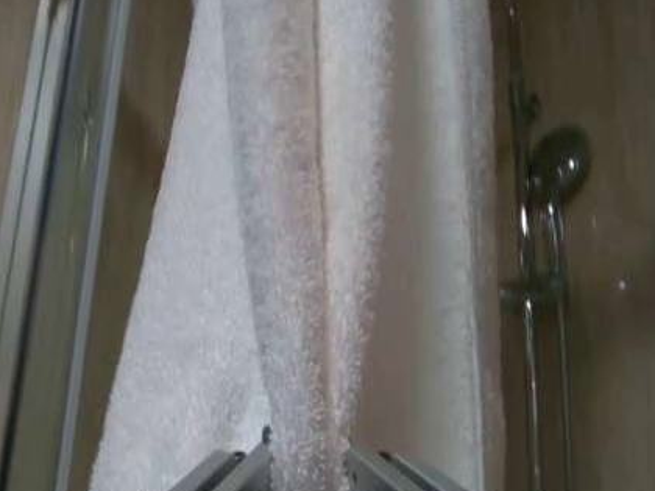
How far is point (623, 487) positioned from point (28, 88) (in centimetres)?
108.4

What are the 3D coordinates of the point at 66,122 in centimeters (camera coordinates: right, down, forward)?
(-24.7, -8.8, 46.3)

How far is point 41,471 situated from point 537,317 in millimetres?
843

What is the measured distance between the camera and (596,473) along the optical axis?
2.833 ft

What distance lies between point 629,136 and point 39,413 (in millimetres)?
970

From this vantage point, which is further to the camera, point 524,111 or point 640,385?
point 524,111

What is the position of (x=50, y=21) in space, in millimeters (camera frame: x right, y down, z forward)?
(-477, -291, 844)

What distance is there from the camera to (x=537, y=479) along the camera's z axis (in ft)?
3.019

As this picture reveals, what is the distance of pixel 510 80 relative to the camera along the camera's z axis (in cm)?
114.0

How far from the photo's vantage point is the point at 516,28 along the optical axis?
3.780 ft

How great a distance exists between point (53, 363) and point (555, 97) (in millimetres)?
990

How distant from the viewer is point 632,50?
96.7 centimetres

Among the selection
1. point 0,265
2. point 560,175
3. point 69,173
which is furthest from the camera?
point 560,175

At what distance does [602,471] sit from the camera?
858 millimetres

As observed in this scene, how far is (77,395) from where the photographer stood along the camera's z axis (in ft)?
1.300

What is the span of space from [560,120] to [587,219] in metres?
0.168

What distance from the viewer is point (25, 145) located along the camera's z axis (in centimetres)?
79.8

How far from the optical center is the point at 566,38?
3.503ft

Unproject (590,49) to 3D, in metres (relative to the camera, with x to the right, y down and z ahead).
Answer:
(0.498, -0.279, 1.027)

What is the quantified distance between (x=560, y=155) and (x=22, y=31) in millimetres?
1003

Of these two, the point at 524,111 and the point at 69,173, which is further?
the point at 524,111

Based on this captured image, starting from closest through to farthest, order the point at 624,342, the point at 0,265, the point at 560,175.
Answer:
the point at 0,265, the point at 624,342, the point at 560,175
